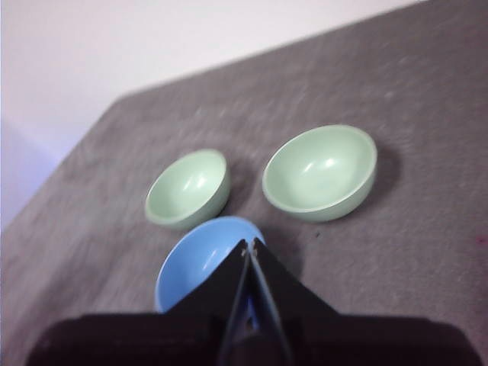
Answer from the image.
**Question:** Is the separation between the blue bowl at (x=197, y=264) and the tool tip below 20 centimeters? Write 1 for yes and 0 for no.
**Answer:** 0

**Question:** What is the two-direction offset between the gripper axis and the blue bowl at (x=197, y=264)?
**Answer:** 6.5 centimeters to the left and 17.9 centimeters down

